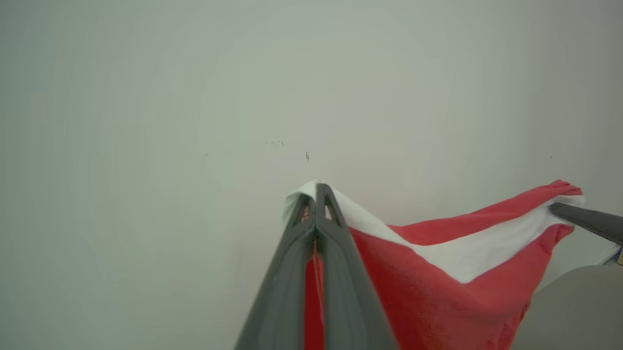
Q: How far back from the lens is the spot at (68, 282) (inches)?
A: 7.5 inches or so.
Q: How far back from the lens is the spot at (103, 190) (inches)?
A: 7.5 inches or so.
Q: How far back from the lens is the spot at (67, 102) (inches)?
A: 6.8 inches or so.
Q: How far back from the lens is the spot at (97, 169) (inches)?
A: 7.4 inches or so.
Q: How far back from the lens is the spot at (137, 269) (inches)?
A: 8.4 inches or so.
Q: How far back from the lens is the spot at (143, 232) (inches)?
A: 8.2 inches or so.
